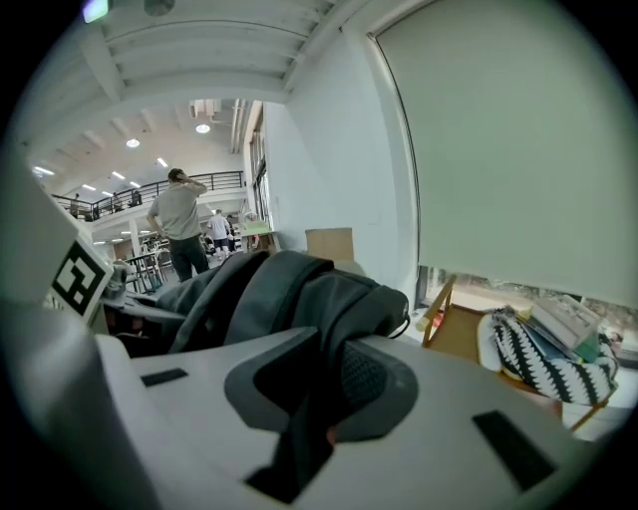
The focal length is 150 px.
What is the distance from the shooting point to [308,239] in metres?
1.48

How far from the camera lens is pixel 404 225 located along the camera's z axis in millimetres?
716

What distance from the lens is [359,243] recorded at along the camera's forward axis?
0.98 meters

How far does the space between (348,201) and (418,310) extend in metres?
0.88

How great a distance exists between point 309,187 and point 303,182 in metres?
0.14

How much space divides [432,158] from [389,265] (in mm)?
629

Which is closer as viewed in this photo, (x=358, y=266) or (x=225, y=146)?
(x=358, y=266)

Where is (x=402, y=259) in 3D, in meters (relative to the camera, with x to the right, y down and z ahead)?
(0.432, 0.029, 0.750)

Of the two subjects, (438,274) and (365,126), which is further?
(438,274)

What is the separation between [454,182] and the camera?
55.4cm

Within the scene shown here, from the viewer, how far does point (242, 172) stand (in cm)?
533.7

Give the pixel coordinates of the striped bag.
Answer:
(543, 364)

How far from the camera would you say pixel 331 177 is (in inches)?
41.81

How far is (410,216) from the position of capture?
2.428 ft

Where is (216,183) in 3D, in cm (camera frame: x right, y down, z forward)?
(-418.9, -281.1, 495.5)

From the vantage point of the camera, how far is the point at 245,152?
15.163 feet

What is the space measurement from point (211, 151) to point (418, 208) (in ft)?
23.47

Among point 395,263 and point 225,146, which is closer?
point 395,263
